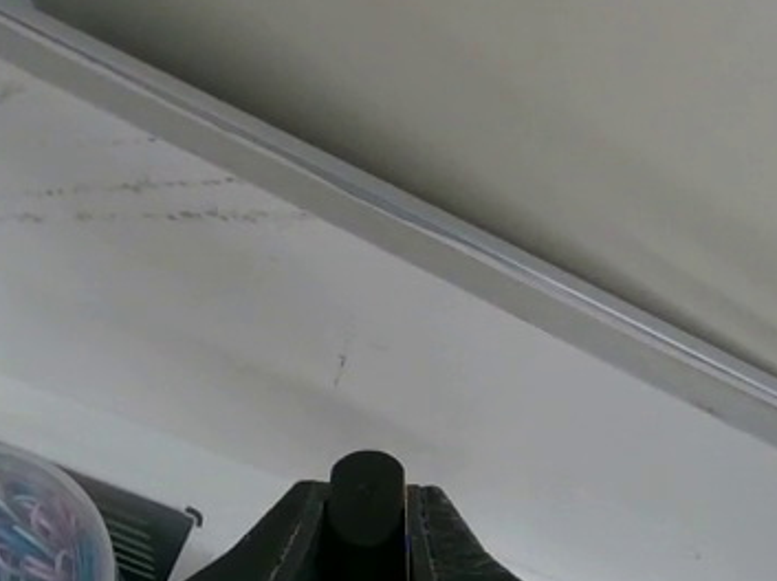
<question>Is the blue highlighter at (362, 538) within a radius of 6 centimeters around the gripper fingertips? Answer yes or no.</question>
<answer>yes</answer>
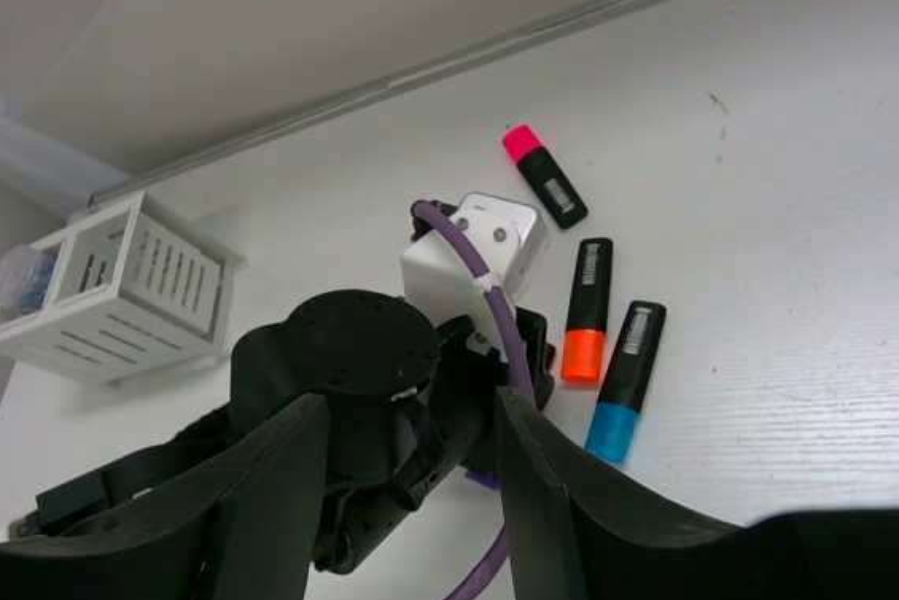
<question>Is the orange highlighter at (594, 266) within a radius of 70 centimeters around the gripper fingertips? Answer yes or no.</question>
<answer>yes</answer>
